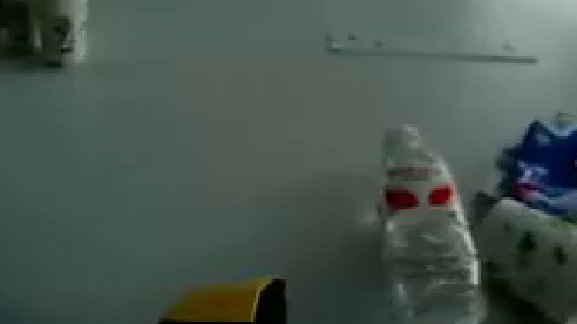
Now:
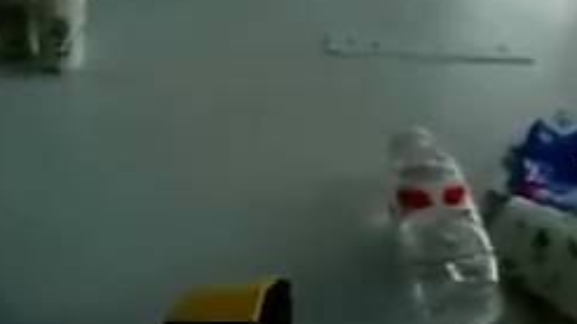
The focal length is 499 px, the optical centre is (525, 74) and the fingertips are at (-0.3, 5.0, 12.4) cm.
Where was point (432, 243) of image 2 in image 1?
[417, 244]
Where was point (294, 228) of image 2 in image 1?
[290, 226]
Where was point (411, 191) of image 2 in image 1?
[398, 191]
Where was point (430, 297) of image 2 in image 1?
[413, 297]
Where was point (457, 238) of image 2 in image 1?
[442, 240]
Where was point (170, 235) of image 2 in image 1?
[163, 230]
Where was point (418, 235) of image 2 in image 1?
[404, 236]
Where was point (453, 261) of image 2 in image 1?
[436, 263]
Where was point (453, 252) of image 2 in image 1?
[437, 254]
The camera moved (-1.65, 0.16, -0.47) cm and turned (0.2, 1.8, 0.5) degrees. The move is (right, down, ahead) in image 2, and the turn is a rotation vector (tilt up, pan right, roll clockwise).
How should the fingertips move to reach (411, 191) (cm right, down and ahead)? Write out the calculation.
In image 1: (398, 191)
Lens distortion: small
With the camera's turn undone = (398, 191) rotated by (-0.2, -1.8, -0.5) degrees = (382, 195)
Parallax in x = 382 − 411 = -29 px
Pixels from centre = 382 − 525 = -143 px
Depth = (focal length × move right − pixels from centre × move ahead) ÷ parallax = (499 × (-1.65) − (-143) × (-0.47)) ÷ (-29) = (-823.35 − 67.21) ÷ (-29) = -890.56 ÷ (-29) = 30.7 cm
Right of the camera ≈ -7.3 cm
Down from the camera ≈ 7.5 cm
Offset = (right, down, depth) − fingertips = (-7.3, 7.5, 30.7) − (-0.3, 5.0, 12.4) = (-7.0, 2.5, 18.3) cm
Would closing now pinch that exact spot? no
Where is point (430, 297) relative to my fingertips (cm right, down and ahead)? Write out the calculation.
In image 1: (413, 297)
Lens distortion: noticeable, but triangulation still works here
With the camera's turn undone = (413, 297) rotated by (-0.2, -1.8, -0.5) degrees = (398, 302)
Parallax in x = 398 − 430 = -32 px
Pixels from centre = 398 − 525 = -127 px
Depth = (focal length × move right − pixels from centre × move ahead) ÷ parallax = (499 × (-1.65) − (-127) × (-0.47)) ÷ (-32) = (-823.35 − 59.69) ÷ (-32) = -883.04 ÷ (-32) = 27.6 cm
Right of the camera ≈ -5.8 cm
Down from the camera ≈ 13.4 cm
Offset = (right, down, depth) − fingertips = (-5.8, 13.4, 27.6) − (-0.3, 5.0, 12.4) = (-5.5, 8.4, 15.2) cm
Would closing now pinch that exact spot? no
